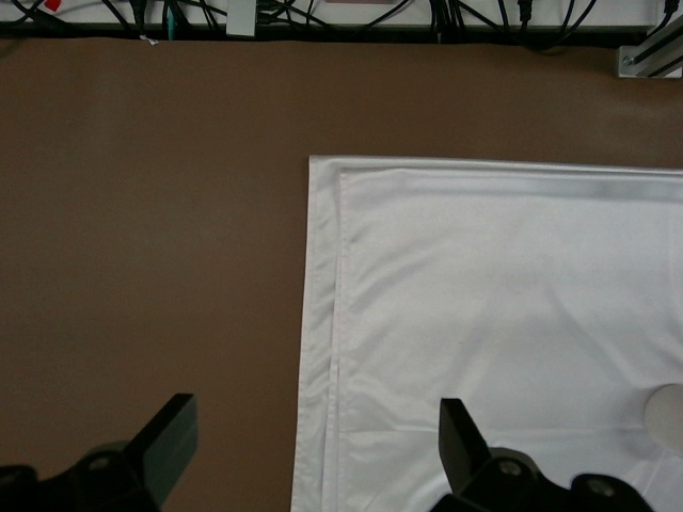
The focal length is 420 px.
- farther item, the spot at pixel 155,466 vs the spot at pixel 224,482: the spot at pixel 224,482
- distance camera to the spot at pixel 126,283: 56.6 centimeters
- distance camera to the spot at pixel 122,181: 56.3 centimeters
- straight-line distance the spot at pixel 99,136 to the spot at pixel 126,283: 20.5 centimeters
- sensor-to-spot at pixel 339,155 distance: 55.4 centimeters
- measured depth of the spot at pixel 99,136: 56.3 centimeters
